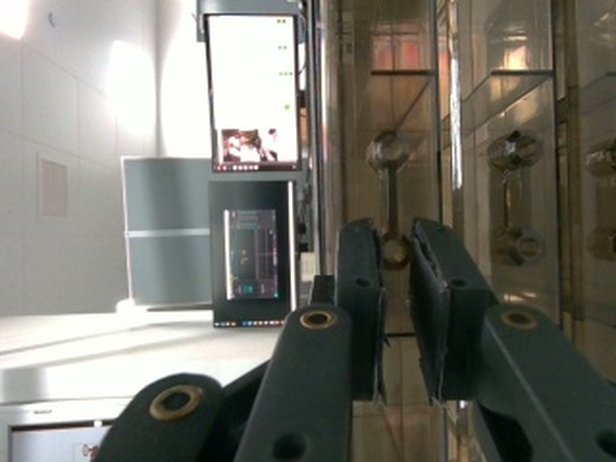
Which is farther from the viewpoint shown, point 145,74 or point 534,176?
point 145,74

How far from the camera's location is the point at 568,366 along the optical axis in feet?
0.188

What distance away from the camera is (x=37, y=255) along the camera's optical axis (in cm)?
261.7

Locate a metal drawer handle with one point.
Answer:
[387,181]

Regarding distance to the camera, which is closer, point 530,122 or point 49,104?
point 530,122

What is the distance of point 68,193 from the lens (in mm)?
2844

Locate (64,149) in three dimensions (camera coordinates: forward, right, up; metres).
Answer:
(2.829, -1.561, 0.529)

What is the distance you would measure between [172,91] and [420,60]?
3.685m

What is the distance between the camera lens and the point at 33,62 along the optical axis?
2.655 m

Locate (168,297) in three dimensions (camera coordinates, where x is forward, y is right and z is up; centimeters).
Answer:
(199.1, -63.8, -30.7)

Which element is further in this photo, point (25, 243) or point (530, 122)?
point (25, 243)

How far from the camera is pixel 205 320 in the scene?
210.5cm

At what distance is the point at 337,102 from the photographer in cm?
9.9

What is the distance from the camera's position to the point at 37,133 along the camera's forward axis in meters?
2.656

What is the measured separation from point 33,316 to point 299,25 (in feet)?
7.031

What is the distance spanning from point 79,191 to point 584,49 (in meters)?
3.244

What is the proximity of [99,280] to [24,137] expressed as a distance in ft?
3.320

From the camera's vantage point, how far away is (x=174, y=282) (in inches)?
77.78
